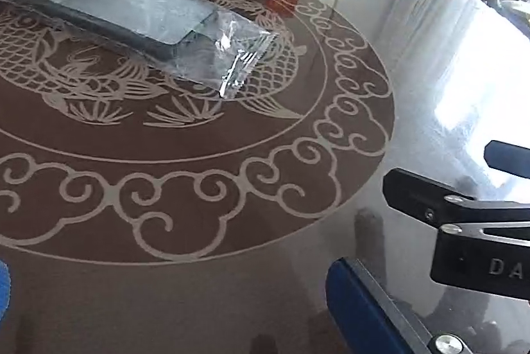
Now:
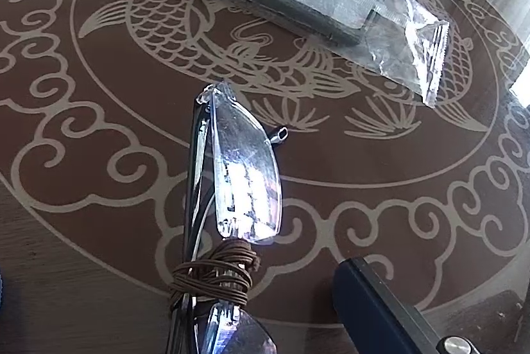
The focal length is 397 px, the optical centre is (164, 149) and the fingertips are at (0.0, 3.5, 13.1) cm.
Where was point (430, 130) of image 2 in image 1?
[233, 119]
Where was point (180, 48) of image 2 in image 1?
[24, 70]
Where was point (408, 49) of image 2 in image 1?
[223, 58]
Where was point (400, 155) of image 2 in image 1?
[195, 138]
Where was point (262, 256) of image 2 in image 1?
[56, 210]
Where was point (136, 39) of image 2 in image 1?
out of view
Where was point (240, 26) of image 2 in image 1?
[76, 51]
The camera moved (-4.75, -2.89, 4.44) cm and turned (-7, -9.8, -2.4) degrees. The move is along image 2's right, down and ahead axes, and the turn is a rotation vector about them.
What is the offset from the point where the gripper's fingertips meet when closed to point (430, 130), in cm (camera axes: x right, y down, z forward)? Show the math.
Match in image 1: (233, 119)
Lens distortion: too large to triangulate
Estimated depth ≈ 14.6 cm
Right of the camera ≈ 11.7 cm
Down from the camera ≈ -0.8 cm
Offset = (right, down, depth) - fingertips = (11.7, -0.8, 14.6) - (0.0, 3.5, 13.1) = (11.7, -4.3, 1.5) cm
Between the fingers? no
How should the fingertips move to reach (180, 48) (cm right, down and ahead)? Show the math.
Match in image 1: (24, 70)
Lens distortion: too large to triangulate
Estimated depth ≈ 17.2 cm
Right of the camera = (x - centre x) × depth / focal length = (180 - 164) × 17.2 / 397 = 0.7 cm
Down from the camera = (y - centre y) × depth / focal length = (48 - 149) × 17.2 / 397 = -4.4 cm
Offset = (right, down, depth) - fingertips = (0.7, -4.4, 17.2) - (0.0, 3.5, 13.1) = (0.7, -7.9, 4.1) cm
Between the fingers? no
